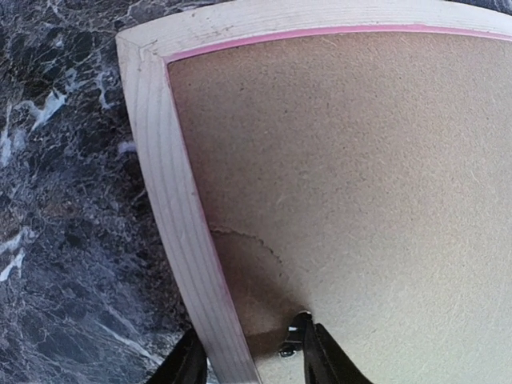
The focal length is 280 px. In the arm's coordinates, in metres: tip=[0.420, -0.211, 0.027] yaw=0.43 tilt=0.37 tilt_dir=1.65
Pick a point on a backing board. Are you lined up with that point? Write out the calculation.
Backing board: pixel (360, 176)
Spot straight below the gripper: (252, 327)
Offset right in the picture ≈ 0.041 m
Offset up in the picture ≈ 0.058 m
Picture right, in the arm's axes = (cos(yaw), sin(yaw)) = (cos(0.43), sin(0.43)) = (0.909, 0.417)
Picture up, in the arm's axes = (-sin(yaw), cos(yaw)) = (-0.417, 0.909)
Move = offset right × picture right + offset up × picture up = 0.041 × (0.909, 0.417) + 0.058 × (-0.417, 0.909) = (0.013, 0.070) m
Goal = tip + move = (0.420, -0.211) + (0.013, 0.070) = (0.433, -0.141) m
Length of the move = √(0.013² + 0.070²) = 0.071 m
Lined up (within 0.02 m)? 0.071 ≥ 0.02, so no
